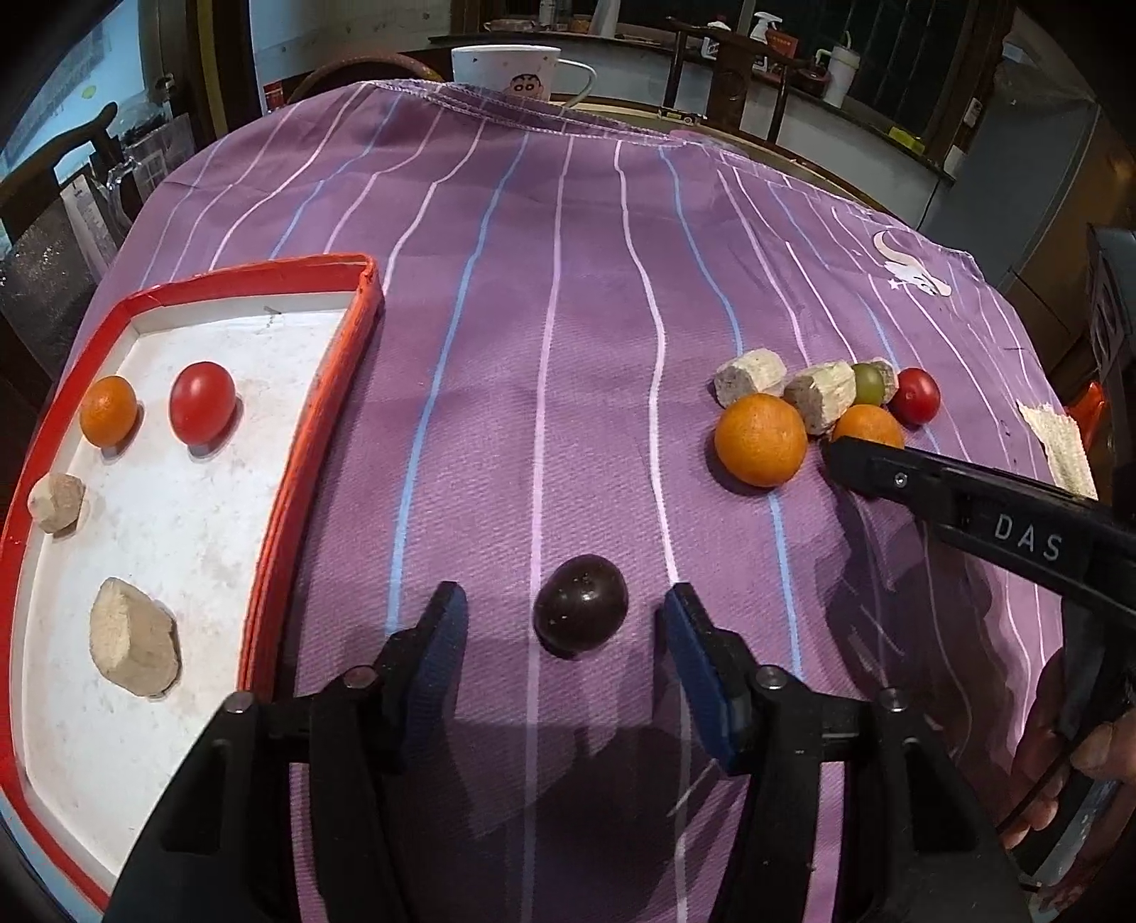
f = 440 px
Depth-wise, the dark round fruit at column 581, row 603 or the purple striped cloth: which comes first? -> dark round fruit
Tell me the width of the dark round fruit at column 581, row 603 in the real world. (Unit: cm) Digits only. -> 2.9
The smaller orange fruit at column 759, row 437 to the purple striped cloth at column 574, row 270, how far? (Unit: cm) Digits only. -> 12.9
